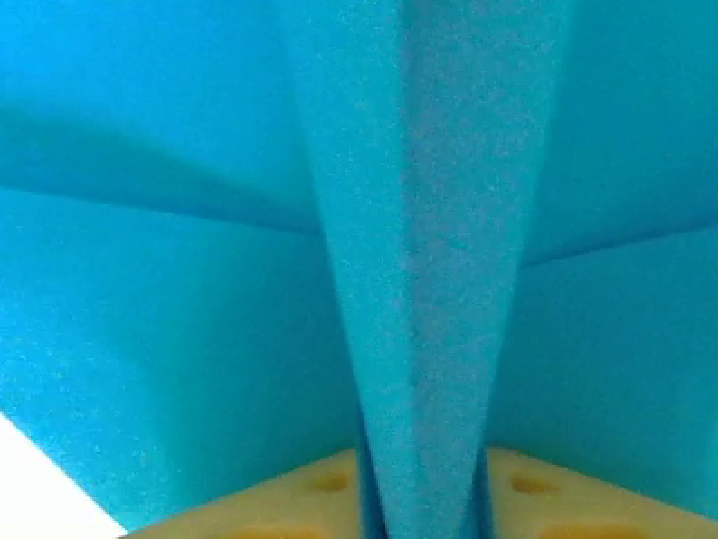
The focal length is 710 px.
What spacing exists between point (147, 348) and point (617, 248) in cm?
5.8

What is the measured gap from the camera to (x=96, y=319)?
9.1 centimetres

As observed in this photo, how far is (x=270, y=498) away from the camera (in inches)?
3.09

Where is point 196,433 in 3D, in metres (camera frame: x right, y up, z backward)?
(-0.021, -0.021, -0.095)

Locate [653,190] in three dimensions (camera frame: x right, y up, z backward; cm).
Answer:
(3.3, 0.9, -7.7)

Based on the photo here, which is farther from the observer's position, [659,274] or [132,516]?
[132,516]

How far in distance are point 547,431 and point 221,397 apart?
0.04 metres

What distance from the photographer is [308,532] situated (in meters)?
0.07

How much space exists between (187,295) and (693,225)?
0.06 metres

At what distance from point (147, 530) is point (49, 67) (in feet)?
0.16

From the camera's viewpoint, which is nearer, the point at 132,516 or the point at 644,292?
the point at 644,292

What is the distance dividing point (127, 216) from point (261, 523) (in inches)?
1.49

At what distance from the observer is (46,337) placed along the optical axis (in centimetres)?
9.4

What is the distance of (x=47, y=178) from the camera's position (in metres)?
0.09

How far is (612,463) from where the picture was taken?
3.39 inches

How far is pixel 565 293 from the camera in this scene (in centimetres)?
8.2

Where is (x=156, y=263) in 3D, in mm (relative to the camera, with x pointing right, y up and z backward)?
(-24, 1, -88)

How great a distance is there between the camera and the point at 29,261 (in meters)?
0.09

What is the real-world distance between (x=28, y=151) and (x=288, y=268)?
0.107 feet

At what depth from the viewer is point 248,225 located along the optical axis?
8.4 centimetres
